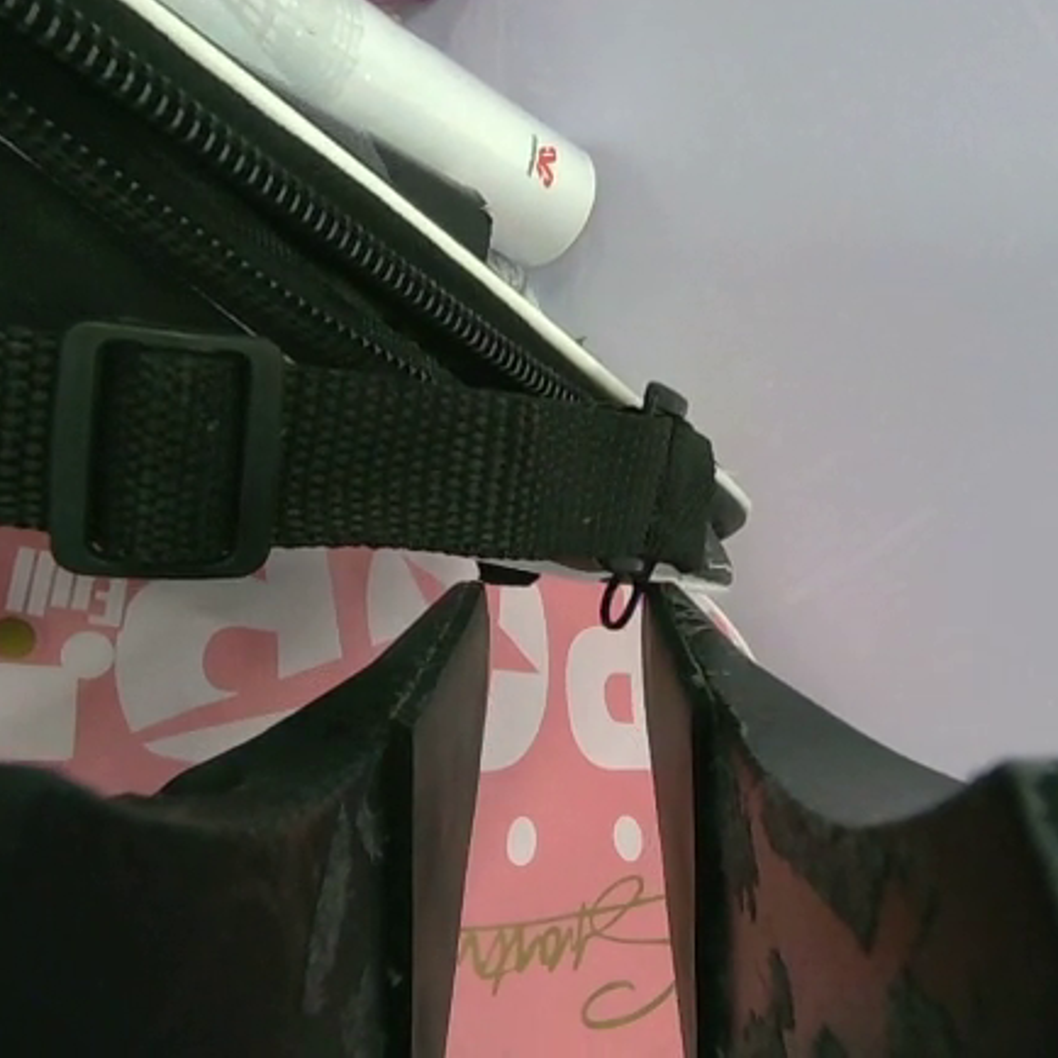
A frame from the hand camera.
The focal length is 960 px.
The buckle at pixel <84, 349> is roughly 2.2 cm across.
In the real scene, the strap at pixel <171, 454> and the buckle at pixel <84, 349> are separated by 1.3 cm, point to point.
